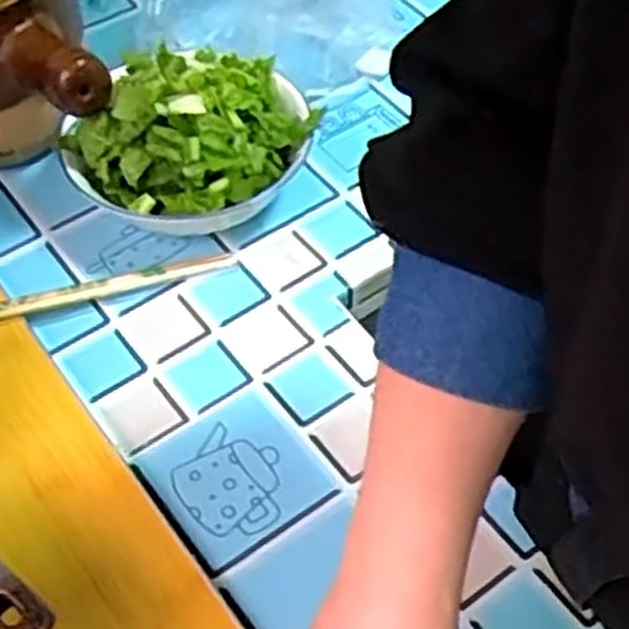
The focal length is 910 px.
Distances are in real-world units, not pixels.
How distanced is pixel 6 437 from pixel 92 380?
69 mm

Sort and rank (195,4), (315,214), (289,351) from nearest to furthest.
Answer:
1. (289,351)
2. (315,214)
3. (195,4)

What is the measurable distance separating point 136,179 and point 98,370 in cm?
13.4

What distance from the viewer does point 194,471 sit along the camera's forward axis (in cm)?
56.5

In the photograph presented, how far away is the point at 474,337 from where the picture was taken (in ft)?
1.056

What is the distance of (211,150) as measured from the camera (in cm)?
62.9

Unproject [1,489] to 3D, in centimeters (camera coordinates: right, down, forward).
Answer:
(-18.5, 10.4, 54.1)

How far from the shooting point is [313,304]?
2.119ft

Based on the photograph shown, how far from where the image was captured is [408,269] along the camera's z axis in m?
0.334

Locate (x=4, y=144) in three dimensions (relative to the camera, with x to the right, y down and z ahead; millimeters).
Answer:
(-234, -127, 706)

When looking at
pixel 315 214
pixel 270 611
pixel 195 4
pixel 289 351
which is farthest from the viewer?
pixel 195 4

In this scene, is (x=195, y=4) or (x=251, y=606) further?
(x=195, y=4)

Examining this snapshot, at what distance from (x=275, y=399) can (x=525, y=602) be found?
7.92 inches

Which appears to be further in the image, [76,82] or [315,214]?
[315,214]

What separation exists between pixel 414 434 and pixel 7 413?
0.338 metres

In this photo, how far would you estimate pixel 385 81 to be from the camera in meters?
0.798

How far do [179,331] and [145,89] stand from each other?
0.165 meters

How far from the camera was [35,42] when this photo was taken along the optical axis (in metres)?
0.613

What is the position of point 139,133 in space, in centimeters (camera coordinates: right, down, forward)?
(-11.6, -12.0, 61.9)

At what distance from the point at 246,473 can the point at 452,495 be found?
9.87 inches

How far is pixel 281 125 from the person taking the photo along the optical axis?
69.9 centimetres

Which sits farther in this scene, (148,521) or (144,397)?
(144,397)

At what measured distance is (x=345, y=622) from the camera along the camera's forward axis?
1.109 ft
